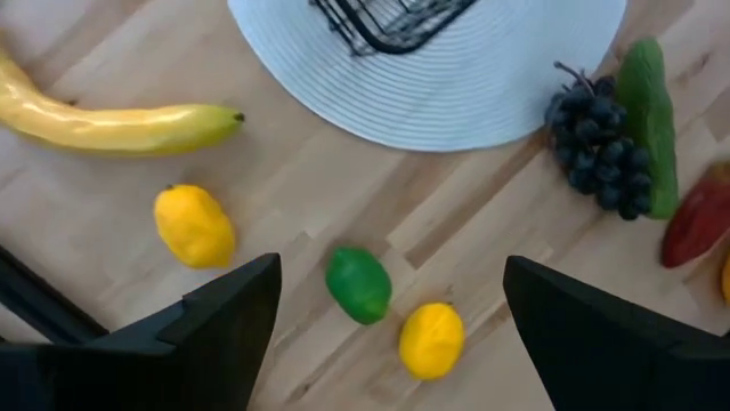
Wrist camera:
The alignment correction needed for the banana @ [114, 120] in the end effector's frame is 18.9 centimetres to the left and 2.6 centimetres up.
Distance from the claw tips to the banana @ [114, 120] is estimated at 25.3 centimetres.
